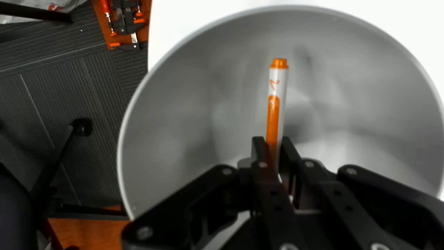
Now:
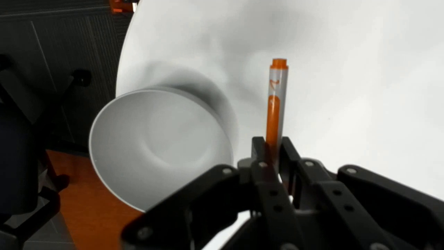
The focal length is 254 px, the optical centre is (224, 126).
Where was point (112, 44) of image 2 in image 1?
[112, 83]
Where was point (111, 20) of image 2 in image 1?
[109, 57]
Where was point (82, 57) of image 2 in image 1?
[80, 104]
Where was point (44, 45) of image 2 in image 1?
[37, 99]
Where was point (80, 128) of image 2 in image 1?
[85, 186]
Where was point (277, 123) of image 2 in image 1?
moved
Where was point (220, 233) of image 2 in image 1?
moved
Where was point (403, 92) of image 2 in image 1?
out of view
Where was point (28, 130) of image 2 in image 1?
[21, 196]
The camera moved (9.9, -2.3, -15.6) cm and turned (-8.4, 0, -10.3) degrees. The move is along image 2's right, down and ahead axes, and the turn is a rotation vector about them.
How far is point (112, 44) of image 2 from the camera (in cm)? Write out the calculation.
Same point in image 1: (112, 83)
Lens distortion: small
Corrected for the turn = (112, 83) rotated by (8.4, 0, 10.3) degrees = (121, 23)
Disparity in y = 23 - 44 = -21 px
Pixels from centre = 23 - 126 = -103 px
Depth = (focal length × move down - pixels from centre × move ahead) / disparity = (254 × (-2.3) - (-103) × (-15.6)) / (-21) = (-584.2 - 1606.8) / (-21) = -2191 / (-21) = 104.3 cm
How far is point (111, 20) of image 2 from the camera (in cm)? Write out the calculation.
Same point in image 1: (109, 57)
Lens distortion: small
Corrected for the turn = (109, 57) rotated by (8.4, 0, 10.3) degrees = (121, -6)
Disparity in y = -6 - 20 = -26 px
Pixels from centre = -6 - 126 = -132 px
Depth = (focal length × move down - pixels from centre × move ahead) / disparity = (254 × (-2.3) - (-132) × (-15.6)) / (-26) = (-584.2 - 2059.2) / (-26) = -2643.4 / (-26) = 101.7 cm
